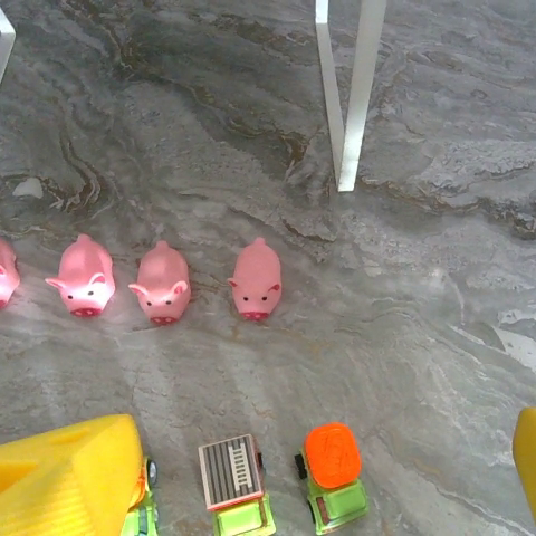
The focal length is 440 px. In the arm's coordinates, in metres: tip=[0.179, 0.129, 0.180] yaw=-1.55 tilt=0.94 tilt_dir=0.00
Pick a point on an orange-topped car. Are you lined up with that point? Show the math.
Orange-topped car: at (329, 458)
Where the gripper would land if lowered straight down: (322, 473)
Error right in the image ≈ 0.003 m
Error up in the image ≈ 0.007 m
Image right, in the arm's axes = (cos(yaw), sin(yaw)) = (cos(-1.55), sin(-1.55)) = (0.021, -1.000)
Image up, in the arm's axes = (-sin(yaw), cos(yaw)) = (1.000, 0.021)
Move = error right · image right + error up · image up = 0.003 · (0.021, -1.000) + 0.007 · (1.000, 0.021) = (0.007, -0.003) m
Target = tip + move = (0.179, 0.129) + (0.007, -0.003) = (0.186, 0.126) m
Length of the move = √(0.007² + (-0.003)²) = 0.008 m
Lined up (within 0.02 m)? 0.008 < 0.02, so yes
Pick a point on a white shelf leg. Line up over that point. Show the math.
White shelf leg: at (347, 139)
Where the gripper would land if lowered straight down: (322, 473)
Error right in the image ≈ 0.019 m
Error up in the image ≈ 0.193 m
Image right, in the arm's axes = (cos(yaw), sin(yaw)) = (cos(-1.55), sin(-1.55)) = (0.021, -1.000)
Image up, in the arm's axes = (-sin(yaw), cos(yaw)) = (1.000, 0.021)
Move = error right · image right + error up · image up = 0.019 · (0.021, -1.000) + 0.193 · (1.000, 0.021) = (0.193, -0.015) m
Target = tip + move = (0.179, 0.129) + (0.193, -0.015) = (0.372, 0.114) m
Length of the move = √(0.193² + (-0.015)²) = 0.194 m
Lined up already (within 0.02 m)? 0.194 ≥ 0.02, so no
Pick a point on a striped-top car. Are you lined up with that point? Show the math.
Striped-top car: at (230, 462)
Where the gripper would land if lowered straight down: (322, 473)
Error right in the image ≈ -0.045 m
Error up in the image ≈ 0.005 m
Image right, in the arm's axes = (cos(yaw), sin(yaw)) = (cos(-1.55), sin(-1.55)) = (0.021, -1.000)
Image up, in the arm's axes = (-sin(yaw), cos(yaw)) = (1.000, 0.021)
Move = error right · image right + error up · image up = -0.045 · (0.021, -1.000) + 0.005 · (1.000, 0.021) = (0.004, 0.045) m
Target = tip + move = (0.179, 0.129) + (0.004, 0.045) = (0.183, 0.174) m
Length of the move = √(0.004² + 0.045²) = 0.045 m
Lined up (within 0.02 m)? 0.045 ≥ 0.02, so no
